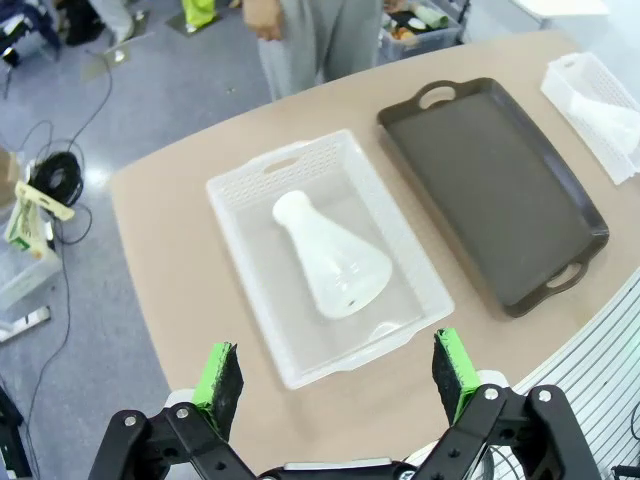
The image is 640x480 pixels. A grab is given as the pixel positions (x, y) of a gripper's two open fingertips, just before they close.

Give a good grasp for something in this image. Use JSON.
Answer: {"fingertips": [[297, 275], [346, 227]]}

